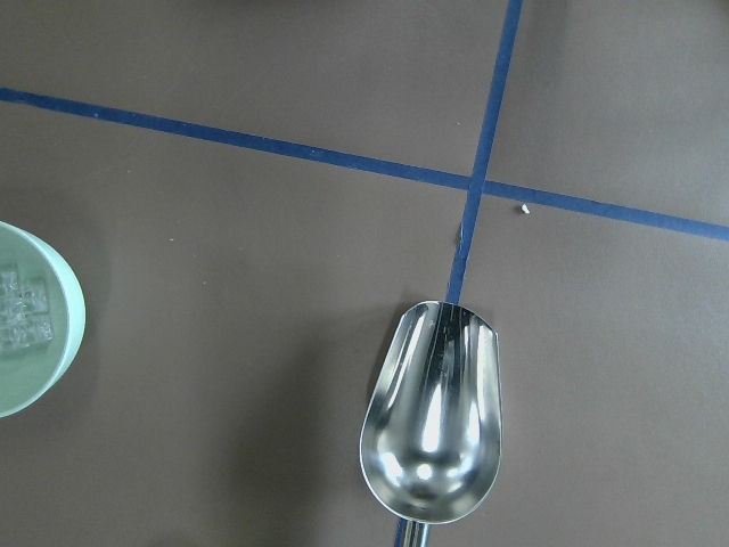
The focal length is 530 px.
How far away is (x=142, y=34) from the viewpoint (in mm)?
388

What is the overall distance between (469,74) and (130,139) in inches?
10.02

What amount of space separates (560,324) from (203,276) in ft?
0.879

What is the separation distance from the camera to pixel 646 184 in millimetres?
383

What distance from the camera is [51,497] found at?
40.4cm

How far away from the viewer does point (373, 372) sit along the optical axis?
0.394 m

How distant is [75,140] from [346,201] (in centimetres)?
20.7

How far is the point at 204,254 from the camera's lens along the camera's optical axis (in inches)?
15.49

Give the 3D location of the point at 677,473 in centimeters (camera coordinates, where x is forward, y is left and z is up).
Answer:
(39.1, -23.2, -15.0)

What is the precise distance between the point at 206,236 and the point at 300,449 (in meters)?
0.175

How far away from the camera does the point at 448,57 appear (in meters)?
0.382

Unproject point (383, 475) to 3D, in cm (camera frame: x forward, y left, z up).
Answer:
(37.0, -1.2, -14.3)

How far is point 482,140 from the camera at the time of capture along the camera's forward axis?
38.4 cm

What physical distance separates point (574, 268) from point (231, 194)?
259 millimetres

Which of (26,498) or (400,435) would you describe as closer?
(400,435)

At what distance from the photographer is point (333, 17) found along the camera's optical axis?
0.383m

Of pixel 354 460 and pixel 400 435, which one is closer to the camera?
pixel 400 435

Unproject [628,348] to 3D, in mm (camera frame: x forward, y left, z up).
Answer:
(388, -193, -56)

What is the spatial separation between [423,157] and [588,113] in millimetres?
123

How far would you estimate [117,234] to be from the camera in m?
0.395
